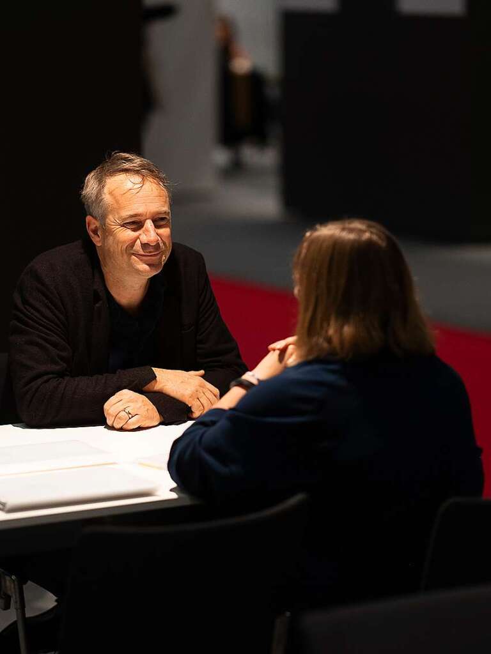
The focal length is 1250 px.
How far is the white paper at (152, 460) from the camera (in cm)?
275.0
